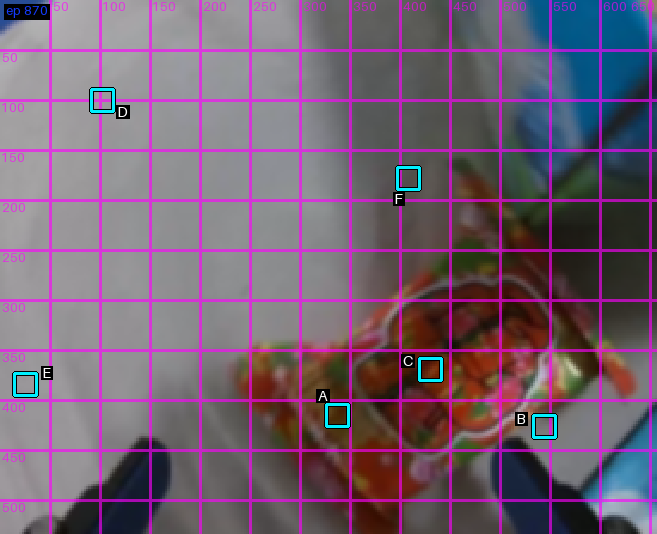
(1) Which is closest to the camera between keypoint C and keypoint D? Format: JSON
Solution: {"result": "keypoint C"}
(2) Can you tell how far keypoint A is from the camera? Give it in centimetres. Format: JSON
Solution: {"result_cm": 14.0}
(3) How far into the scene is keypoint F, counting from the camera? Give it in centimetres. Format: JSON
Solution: {"result_cm": 15.7}
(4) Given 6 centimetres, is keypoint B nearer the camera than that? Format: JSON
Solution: {"result": false}
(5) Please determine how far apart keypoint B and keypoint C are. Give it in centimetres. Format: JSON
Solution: {"result_cm": 5.3}
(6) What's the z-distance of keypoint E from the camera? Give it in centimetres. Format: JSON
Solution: {"result_cm": 19.8}
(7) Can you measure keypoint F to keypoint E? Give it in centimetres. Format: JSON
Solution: {"result_cm": 24.8}
